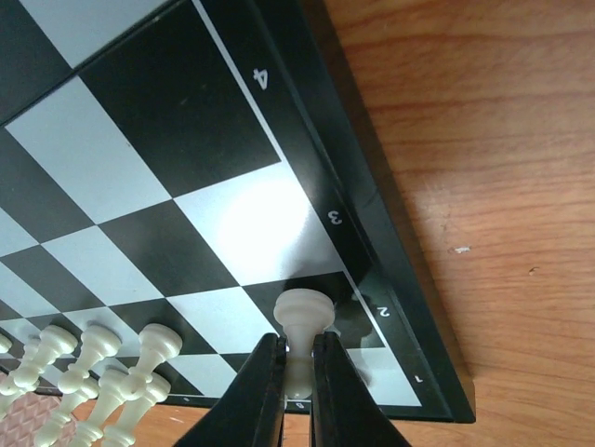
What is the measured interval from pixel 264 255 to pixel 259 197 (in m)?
0.018

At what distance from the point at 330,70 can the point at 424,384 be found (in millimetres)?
95

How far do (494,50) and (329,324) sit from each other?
70mm

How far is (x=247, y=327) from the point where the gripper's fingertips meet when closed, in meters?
0.027

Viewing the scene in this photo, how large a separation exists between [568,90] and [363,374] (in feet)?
0.303

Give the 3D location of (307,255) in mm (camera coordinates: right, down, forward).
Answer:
(2, 8, 88)

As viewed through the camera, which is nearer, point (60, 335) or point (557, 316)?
point (557, 316)

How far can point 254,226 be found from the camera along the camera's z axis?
0.283 ft

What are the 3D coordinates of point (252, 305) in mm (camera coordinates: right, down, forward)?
(-13, 25, 108)

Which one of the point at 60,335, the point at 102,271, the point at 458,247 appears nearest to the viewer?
the point at 458,247

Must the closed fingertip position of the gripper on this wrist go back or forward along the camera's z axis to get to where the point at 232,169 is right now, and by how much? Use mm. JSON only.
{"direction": "back", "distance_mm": 19}

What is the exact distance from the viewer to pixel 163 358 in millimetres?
130

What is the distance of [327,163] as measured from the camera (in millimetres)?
70

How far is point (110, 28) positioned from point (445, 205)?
7.9 cm

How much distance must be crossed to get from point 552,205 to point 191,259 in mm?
90

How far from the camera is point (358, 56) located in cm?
7.1

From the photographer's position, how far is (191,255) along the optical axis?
0.327ft

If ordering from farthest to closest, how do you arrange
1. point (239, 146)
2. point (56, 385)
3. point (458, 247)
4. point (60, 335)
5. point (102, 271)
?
point (56, 385)
point (60, 335)
point (102, 271)
point (458, 247)
point (239, 146)

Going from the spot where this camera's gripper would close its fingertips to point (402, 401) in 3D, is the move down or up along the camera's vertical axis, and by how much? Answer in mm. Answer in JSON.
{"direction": "down", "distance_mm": 27}

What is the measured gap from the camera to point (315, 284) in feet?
0.307

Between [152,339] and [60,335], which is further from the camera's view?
[60,335]

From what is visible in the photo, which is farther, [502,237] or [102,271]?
[102,271]

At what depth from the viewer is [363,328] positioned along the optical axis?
10.0cm

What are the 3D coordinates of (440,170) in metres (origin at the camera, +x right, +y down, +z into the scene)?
(0.032, -0.011, 0.082)

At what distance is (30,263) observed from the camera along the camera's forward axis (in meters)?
0.128

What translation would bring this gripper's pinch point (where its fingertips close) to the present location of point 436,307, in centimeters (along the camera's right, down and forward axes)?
(3.6, -0.9, 0.3)

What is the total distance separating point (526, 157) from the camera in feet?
0.246
